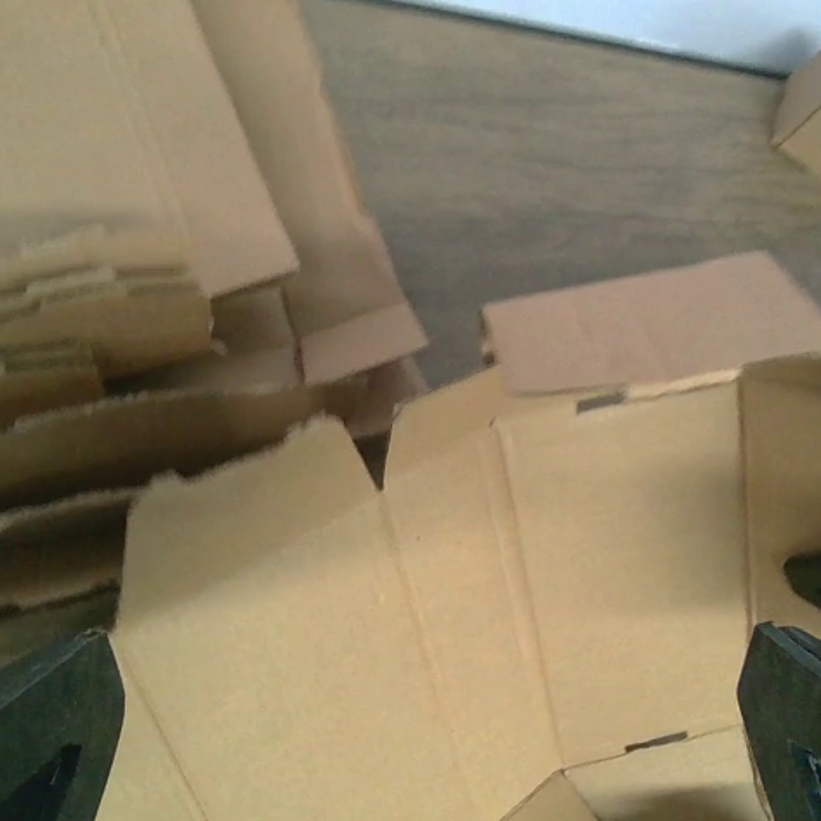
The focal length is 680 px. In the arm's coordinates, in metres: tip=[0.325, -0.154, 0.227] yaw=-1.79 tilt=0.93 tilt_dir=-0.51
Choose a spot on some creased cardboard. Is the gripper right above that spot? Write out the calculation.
Creased cardboard: pixel (483, 625)
Where the gripper would land: (274, 711)
Offset right in the picture ≈ 0.079 m
Offset up in the picture ≈ 0.032 m
Picture right, in the arm's axes = (cos(yaw), sin(yaw)) = (cos(-1.79), sin(-1.79)) = (-0.217, -0.976)
Picture up, in the arm's axes = (-sin(yaw), cos(yaw)) = (0.976, -0.217)
Move = offset right × picture right + offset up × picture up = 0.079 × (-0.217, -0.976) + 0.032 × (0.976, -0.217) = (0.014, -0.084) m
New position = tip + move = (0.325, -0.154) + (0.014, -0.084) = (0.339, -0.238) m
Distance to move = √(0.014² + (-0.084)²) = 0.085 m
Lined up (within 0.02 m)? 0.085 ≥ 0.02, so no
